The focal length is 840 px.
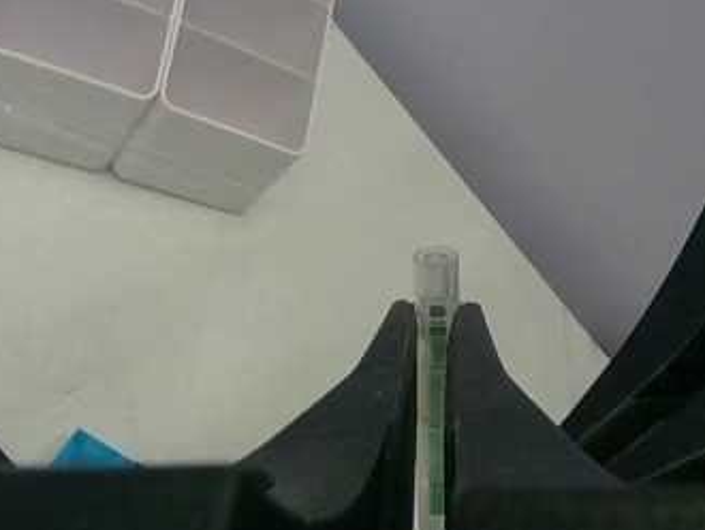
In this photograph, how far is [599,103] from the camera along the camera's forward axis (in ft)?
2.253

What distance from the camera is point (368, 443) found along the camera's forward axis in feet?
0.291

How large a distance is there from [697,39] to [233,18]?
36.0cm

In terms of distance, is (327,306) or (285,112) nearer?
(285,112)

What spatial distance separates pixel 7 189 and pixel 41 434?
0.469ft

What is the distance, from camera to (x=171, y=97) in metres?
0.495

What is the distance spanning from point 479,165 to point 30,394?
46.8 cm

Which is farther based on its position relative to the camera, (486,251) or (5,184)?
(486,251)

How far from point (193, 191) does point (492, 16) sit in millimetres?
334

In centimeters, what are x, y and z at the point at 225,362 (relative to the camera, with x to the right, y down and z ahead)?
(-7.1, 5.5, 49.5)

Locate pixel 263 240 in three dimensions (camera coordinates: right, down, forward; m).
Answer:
(-0.057, -0.017, 0.563)

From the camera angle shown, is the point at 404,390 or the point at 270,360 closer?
the point at 404,390

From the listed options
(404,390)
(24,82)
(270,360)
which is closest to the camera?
(404,390)

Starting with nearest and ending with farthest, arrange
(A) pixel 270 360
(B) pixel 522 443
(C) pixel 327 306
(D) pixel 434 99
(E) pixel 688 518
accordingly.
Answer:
1. (E) pixel 688 518
2. (B) pixel 522 443
3. (A) pixel 270 360
4. (C) pixel 327 306
5. (D) pixel 434 99

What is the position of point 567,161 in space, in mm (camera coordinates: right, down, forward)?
(191, -92, 722)

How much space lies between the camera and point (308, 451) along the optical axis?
3.44 inches

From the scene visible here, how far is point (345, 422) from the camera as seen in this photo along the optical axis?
96mm

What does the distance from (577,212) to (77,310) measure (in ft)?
1.454

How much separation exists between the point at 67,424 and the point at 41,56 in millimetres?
193

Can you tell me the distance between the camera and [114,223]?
506 millimetres

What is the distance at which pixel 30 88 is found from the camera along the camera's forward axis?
0.456 metres

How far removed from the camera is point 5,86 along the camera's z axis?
45.4 cm

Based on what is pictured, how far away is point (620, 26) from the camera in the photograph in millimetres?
654
